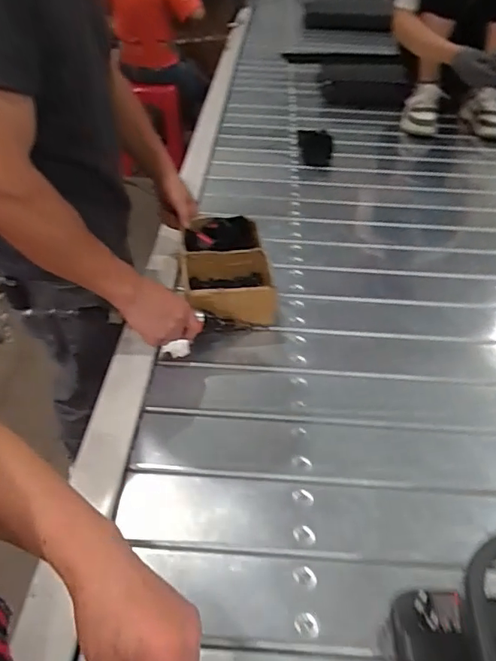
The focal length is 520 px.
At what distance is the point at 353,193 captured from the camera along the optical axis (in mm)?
1414

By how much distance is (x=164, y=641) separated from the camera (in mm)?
289

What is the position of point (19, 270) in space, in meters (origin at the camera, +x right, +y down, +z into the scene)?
(-0.405, -0.107, 0.915)

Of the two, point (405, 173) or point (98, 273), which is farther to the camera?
point (405, 173)

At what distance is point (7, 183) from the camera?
0.608m

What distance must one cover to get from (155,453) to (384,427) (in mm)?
333

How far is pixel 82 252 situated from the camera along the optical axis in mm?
670

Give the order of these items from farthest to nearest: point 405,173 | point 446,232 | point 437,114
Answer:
1. point 437,114
2. point 405,173
3. point 446,232

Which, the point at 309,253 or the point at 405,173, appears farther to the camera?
the point at 405,173

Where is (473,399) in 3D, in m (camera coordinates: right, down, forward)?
(0.357, 0.110, 0.817)

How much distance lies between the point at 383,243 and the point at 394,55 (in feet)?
5.510

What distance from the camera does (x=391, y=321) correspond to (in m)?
0.972

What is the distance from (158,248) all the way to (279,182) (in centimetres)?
46.5

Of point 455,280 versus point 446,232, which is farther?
point 446,232

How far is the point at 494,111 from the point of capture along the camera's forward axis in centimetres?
187.0

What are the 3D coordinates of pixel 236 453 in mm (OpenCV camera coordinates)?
(-16, 168, 707)

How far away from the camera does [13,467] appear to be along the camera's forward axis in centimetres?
35.6

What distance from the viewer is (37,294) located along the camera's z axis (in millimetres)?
947

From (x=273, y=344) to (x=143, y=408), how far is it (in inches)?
9.82

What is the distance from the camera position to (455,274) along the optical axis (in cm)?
112.4

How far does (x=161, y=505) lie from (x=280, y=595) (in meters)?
0.180

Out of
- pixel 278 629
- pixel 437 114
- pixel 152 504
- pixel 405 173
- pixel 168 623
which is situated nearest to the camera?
pixel 168 623

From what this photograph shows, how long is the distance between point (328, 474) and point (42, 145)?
68.9cm
